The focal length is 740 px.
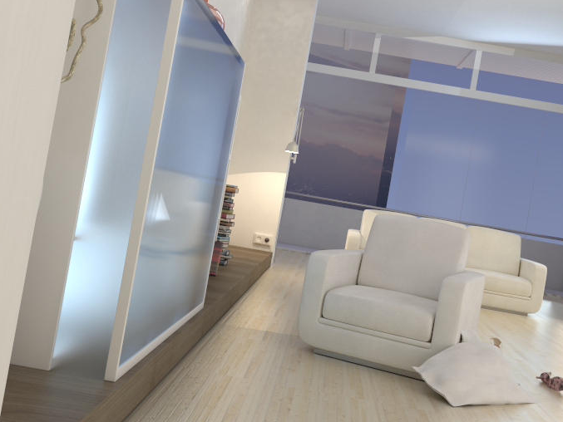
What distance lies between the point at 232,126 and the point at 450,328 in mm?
1609

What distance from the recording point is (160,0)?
2.49m

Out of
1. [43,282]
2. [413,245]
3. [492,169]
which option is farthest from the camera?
[492,169]

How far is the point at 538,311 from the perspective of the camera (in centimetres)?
843

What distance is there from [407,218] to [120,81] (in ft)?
8.73

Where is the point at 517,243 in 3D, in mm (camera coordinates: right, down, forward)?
(2736, 382, 8434)

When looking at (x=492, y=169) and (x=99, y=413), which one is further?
(x=492, y=169)

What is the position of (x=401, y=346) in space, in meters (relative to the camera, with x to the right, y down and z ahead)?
(0.65, 0.74, 4.02)

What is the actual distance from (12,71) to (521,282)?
7.26 m

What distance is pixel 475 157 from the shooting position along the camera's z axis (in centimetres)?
1093

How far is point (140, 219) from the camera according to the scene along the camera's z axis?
98.6 inches

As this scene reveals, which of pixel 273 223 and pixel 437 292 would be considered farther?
pixel 273 223

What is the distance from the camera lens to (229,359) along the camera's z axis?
3789mm

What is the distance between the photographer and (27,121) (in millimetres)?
1396

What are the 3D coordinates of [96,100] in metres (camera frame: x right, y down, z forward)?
(-0.62, -0.37, 2.51)

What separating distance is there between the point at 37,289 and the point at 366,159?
15.5 metres

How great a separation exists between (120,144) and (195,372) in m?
1.34

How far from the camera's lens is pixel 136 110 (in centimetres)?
251

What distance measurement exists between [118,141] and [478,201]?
30.0 feet

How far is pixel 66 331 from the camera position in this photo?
253cm

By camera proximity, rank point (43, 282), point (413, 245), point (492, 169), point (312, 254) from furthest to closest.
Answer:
point (492, 169) > point (413, 245) > point (312, 254) > point (43, 282)

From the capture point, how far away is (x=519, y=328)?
6.74 metres

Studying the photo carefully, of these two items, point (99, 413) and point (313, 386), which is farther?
point (313, 386)
